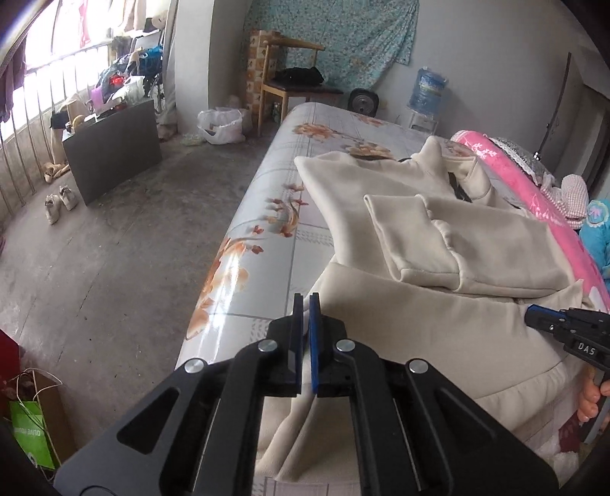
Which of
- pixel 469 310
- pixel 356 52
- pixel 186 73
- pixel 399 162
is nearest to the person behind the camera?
pixel 469 310

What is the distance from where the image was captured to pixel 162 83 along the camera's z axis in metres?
1.206

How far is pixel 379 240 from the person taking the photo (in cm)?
19.6

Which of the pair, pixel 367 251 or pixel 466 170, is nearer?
pixel 367 251

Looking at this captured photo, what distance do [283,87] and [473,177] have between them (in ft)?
3.583

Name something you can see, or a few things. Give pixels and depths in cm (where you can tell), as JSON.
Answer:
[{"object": "flowered bed sheet", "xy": [282, 214], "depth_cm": 22.0}, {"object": "wooden chair", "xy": [297, 87], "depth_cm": 107.0}, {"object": "green bag", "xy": [34, 435]}, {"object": "dark cabinet", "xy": [114, 149], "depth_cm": 81.7}]

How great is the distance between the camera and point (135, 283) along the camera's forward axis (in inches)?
24.48

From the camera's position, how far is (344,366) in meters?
0.074

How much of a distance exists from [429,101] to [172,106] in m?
1.924

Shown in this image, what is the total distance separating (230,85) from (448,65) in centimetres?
179.0

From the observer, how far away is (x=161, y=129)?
4.275 ft

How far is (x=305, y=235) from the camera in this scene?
20.3 cm

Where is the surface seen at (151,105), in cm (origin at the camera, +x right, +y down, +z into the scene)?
(-80.4, -71.8, 86.1)

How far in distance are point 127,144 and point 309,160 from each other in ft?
3.888

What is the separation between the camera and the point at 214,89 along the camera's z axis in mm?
1239

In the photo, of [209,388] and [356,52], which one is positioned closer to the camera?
[209,388]

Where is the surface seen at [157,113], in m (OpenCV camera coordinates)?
(-1.150, -0.999, 1.335)

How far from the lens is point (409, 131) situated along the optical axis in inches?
22.30
